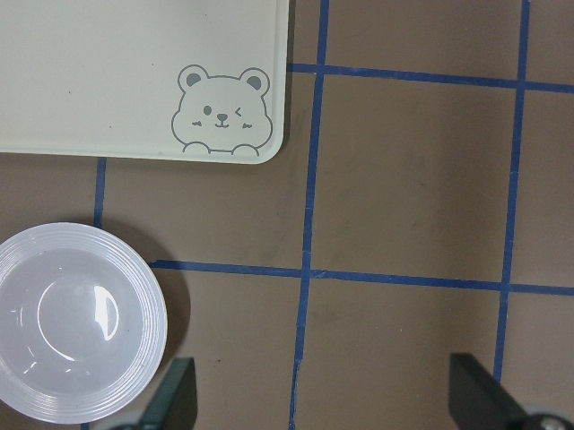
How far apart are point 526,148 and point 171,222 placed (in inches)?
16.86

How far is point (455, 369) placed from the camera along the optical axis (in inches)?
5.55

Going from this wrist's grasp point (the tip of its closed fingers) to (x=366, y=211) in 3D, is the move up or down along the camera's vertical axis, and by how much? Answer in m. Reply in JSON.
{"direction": "up", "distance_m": 0.061}

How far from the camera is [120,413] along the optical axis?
0.493 m

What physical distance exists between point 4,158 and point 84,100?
0.377 feet

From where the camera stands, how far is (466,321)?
1.630 feet

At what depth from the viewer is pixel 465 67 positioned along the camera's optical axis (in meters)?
0.490

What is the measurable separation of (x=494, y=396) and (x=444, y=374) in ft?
1.398

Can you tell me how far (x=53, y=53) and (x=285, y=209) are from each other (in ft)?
1.060

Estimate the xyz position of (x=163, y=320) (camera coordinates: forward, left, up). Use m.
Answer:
(0.467, 0.140, -0.118)

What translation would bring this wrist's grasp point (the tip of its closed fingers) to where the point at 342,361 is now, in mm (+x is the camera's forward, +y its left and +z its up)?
(335, -51, -117)

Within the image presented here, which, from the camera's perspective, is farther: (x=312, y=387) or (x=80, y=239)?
(x=312, y=387)

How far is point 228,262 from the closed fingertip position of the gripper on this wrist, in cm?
34.1

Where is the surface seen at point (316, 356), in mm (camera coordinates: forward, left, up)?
(495, -32, -169)

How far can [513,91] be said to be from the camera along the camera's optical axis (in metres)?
0.491

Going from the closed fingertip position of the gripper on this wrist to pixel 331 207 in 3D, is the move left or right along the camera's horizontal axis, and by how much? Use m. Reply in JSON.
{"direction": "right", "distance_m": 0.038}

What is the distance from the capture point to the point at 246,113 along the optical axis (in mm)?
485

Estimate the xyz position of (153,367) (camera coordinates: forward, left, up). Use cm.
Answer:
(46.8, 15.2, -17.2)

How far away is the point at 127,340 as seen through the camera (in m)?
0.479

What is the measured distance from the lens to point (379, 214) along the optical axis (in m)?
0.492

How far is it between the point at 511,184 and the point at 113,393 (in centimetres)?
52.0

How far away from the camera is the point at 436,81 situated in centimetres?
49.0

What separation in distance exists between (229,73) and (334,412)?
1.372 ft
